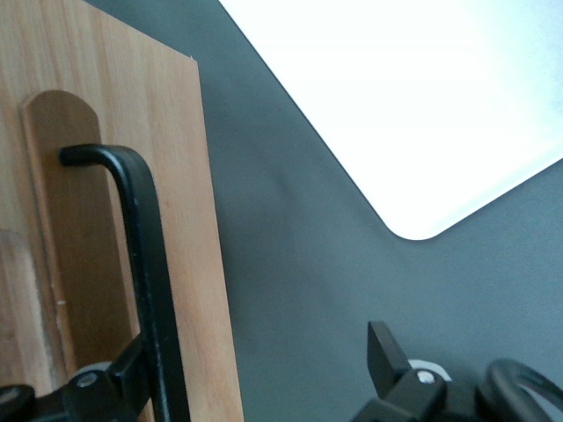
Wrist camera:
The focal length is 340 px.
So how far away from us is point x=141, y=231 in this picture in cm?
11.3

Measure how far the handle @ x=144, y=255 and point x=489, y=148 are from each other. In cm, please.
32.2

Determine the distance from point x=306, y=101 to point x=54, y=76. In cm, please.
26.5

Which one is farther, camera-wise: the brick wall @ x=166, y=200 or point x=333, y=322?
brick wall not found

